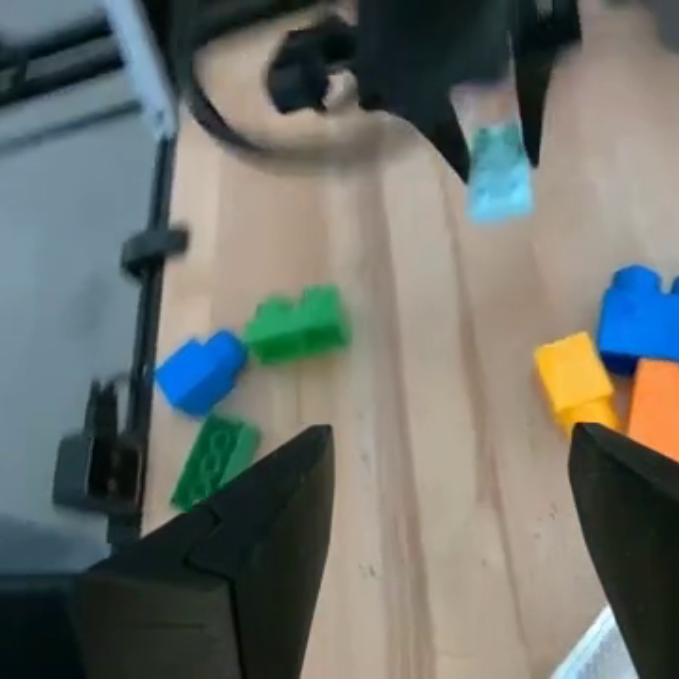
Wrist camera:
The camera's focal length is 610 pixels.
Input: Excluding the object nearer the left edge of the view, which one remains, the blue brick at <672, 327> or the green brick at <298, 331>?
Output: the blue brick
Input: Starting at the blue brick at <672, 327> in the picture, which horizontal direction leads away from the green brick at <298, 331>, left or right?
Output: right
